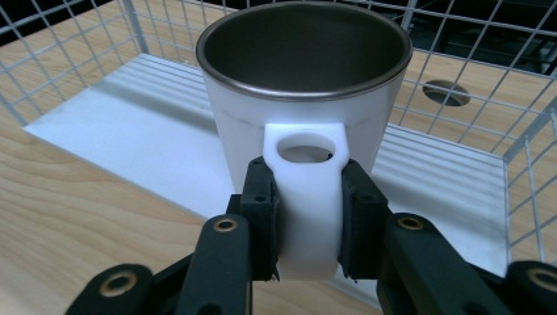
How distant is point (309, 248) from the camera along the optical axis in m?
0.081

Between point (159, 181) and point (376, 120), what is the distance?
0.169 m

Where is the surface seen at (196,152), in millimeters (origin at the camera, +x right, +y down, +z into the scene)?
(-67, -4, 234)

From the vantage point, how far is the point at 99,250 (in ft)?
0.643

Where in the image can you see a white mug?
(302,92)

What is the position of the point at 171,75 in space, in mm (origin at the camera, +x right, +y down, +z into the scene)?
(-116, -89, 309)

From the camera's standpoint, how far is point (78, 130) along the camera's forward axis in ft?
0.833

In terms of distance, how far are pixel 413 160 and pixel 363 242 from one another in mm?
175

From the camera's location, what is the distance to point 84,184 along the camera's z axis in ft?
0.763

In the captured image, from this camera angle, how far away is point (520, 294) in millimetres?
53

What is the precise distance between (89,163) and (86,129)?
4.1cm

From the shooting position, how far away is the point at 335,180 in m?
0.082

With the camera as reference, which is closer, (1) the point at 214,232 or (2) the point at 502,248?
(1) the point at 214,232

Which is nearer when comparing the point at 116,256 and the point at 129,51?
the point at 116,256

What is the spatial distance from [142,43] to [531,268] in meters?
0.397

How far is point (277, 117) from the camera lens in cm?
9.6

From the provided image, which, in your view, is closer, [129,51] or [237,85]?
[237,85]

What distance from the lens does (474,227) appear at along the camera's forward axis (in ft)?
0.618
